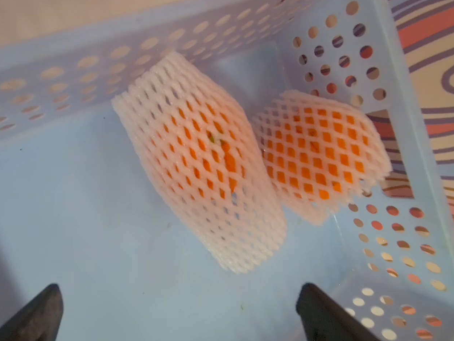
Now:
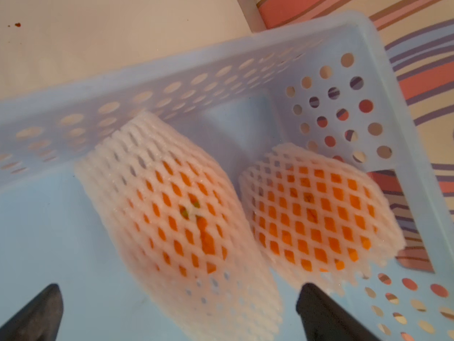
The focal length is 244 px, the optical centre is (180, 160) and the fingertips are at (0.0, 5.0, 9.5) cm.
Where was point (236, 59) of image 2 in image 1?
[256, 1]
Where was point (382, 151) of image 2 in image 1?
[377, 93]
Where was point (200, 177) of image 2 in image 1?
[223, 109]
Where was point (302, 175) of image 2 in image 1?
[307, 114]
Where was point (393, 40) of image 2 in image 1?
out of view
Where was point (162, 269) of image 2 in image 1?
[193, 182]
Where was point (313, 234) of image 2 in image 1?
[315, 162]
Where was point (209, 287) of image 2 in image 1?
[230, 199]
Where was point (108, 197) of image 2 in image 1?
[145, 126]
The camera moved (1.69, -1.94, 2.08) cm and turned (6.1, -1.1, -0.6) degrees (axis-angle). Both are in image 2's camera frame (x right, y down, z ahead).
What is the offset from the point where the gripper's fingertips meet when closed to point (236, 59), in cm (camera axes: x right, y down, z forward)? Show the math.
In image 1: (256, 1)
Lens distortion: small, but non-square pixels can throw off triangulation
Depth ≈ 11.2 cm
Right of the camera ≈ 2.6 cm
Down from the camera ≈ -4.4 cm
Offset = (right, down, depth) - fingertips = (2.6, -4.4, 11.2) - (0.0, 5.0, 9.5) = (2.6, -9.4, 1.7) cm
Is that point where the fingertips would close? no
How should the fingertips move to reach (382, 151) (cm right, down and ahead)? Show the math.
In image 1: (377, 93)
Lens distortion: small, but non-square pixels can throw off triangulation
Depth ≈ 15.7 cm
Right of the camera = (x - centre x) × depth / focal length = (382 - 180) × 15.7 / 244 = 13.0 cm
Down from the camera = (y - centre y) × depth / focal length = (151 - 160) × 15.7 / 244 = -0.6 cm
Offset = (right, down, depth) - fingertips = (13.0, -0.6, 15.7) - (0.0, 5.0, 9.5) = (13.0, -5.6, 6.2) cm
Is that point where the fingertips would close? no
